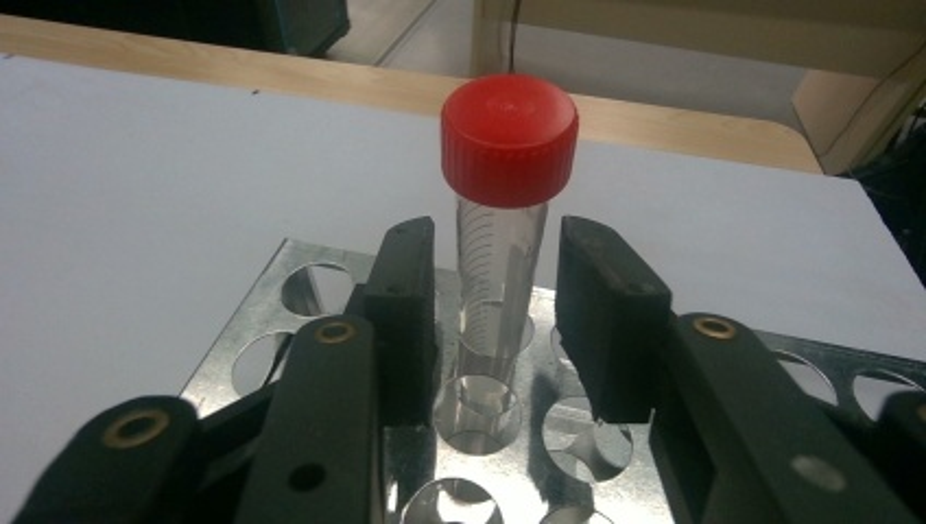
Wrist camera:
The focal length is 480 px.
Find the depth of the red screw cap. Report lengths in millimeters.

68 mm

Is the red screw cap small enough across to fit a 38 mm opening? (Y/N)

Y

